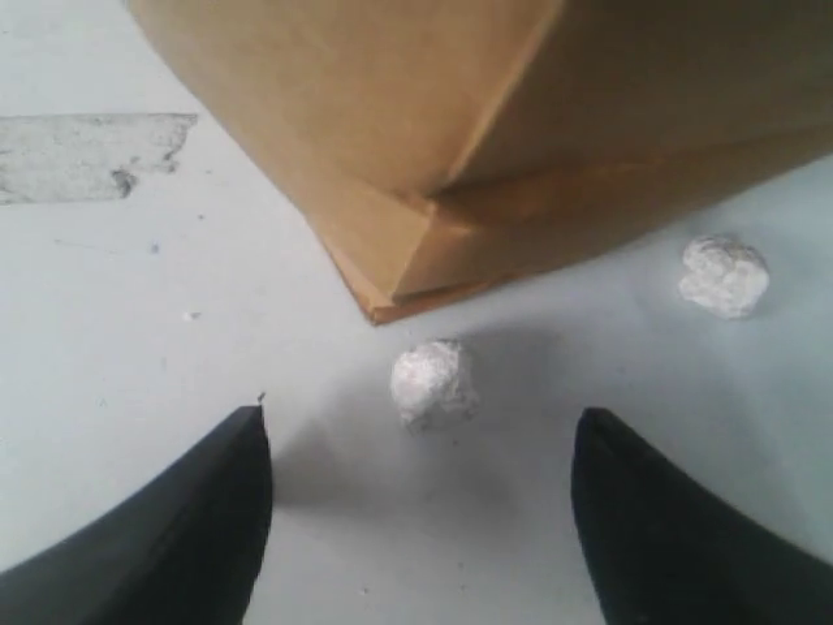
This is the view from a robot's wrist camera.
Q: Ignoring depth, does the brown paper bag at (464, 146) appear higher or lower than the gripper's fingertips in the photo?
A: higher
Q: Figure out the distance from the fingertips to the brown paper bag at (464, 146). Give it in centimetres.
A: approximately 7.4 cm
